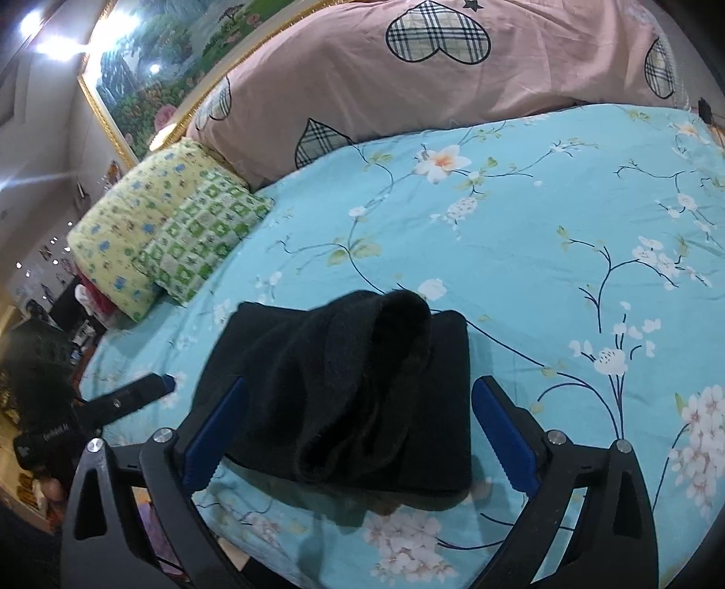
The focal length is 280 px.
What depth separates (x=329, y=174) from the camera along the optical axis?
0.57 meters

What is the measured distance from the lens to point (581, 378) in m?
0.12

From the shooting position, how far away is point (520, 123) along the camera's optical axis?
382mm

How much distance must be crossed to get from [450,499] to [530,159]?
416mm

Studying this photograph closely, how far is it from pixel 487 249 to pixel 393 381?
0.18 m

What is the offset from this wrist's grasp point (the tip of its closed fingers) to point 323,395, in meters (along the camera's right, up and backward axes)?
(-0.019, -0.011, -0.001)

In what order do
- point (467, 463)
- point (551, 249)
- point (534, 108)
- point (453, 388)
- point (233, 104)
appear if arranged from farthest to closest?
point (233, 104)
point (534, 108)
point (551, 249)
point (453, 388)
point (467, 463)

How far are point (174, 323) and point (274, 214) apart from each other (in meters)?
0.34

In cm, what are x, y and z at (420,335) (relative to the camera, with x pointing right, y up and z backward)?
(3.5, -2.1, -15.6)

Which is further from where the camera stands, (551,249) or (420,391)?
(551,249)

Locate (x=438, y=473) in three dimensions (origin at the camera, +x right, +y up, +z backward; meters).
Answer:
(0.041, -0.091, -0.120)

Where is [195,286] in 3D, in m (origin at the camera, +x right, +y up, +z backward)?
(-0.368, 0.028, -0.547)

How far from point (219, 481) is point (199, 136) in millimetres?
863

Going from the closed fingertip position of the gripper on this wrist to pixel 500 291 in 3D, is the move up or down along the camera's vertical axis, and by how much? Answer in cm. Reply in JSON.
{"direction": "up", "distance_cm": 4.3}

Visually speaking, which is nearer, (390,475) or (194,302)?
(390,475)

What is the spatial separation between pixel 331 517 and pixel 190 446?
0.478ft

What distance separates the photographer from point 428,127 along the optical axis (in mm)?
495

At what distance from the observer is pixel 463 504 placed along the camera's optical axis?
0.12m

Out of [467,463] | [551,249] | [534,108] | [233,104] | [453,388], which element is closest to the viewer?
[467,463]

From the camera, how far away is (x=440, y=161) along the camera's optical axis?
1.409ft

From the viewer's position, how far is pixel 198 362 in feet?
1.20

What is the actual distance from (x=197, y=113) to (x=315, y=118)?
448 mm

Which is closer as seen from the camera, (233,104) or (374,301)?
(374,301)

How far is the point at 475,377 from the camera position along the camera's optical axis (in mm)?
172

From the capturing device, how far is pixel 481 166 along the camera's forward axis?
36.6 cm

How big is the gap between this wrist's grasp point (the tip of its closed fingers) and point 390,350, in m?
0.03

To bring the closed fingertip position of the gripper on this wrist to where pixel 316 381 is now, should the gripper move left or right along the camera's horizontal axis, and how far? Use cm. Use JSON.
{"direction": "left", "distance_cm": 2.3}
